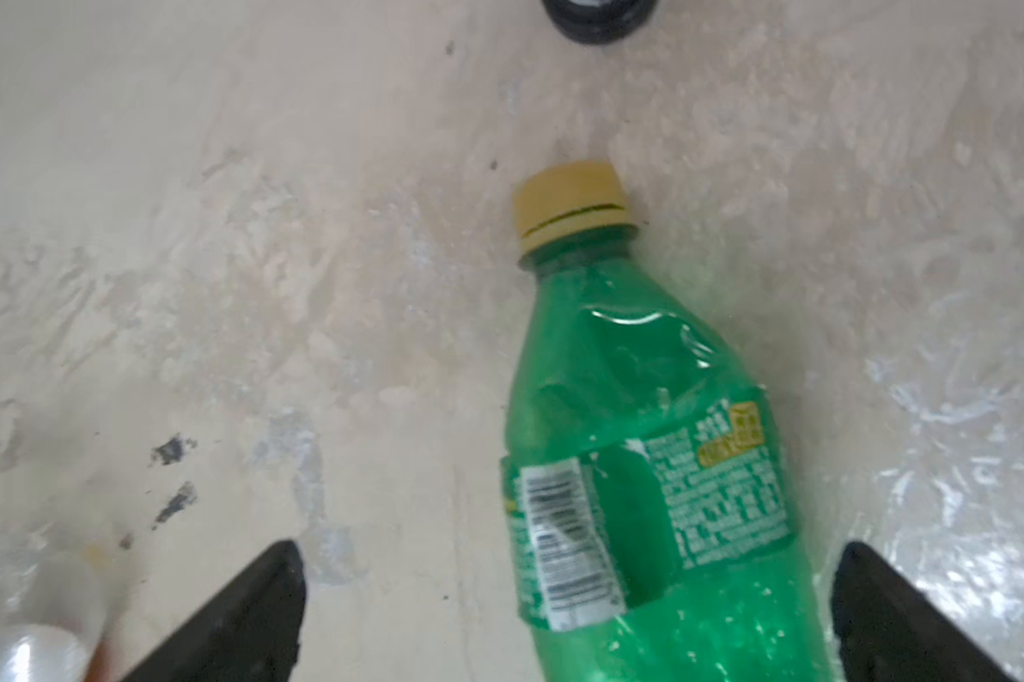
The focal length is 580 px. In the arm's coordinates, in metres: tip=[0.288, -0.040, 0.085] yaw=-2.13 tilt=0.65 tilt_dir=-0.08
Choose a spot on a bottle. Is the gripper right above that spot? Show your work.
Bottle: pixel (657, 555)
Going straight down, the gripper lands at: (619, 520)
Gap right in the picture ≈ 0.008 m
Gap up in the picture ≈ -0.007 m
Picture right, in the arm's axes = (cos(yaw), sin(yaw)) = (cos(-2.13), sin(-2.13)) = (-0.531, -0.848)
Picture up, in the arm's axes = (-sin(yaw), cos(yaw)) = (0.848, -0.531)
Move = gap right · picture right + gap up · picture up = 0.008 · (-0.531, -0.848) + (-0.007) · (0.848, -0.531) = (-0.010, -0.003) m
Goal = tip + move = (0.288, -0.040) + (-0.010, -0.003) = (0.278, -0.043) m
Length of the move = √((-0.010)² + (-0.003)²) = 0.010 m
Lined up (within 0.02 m)? 0.010 < 0.02, so yes
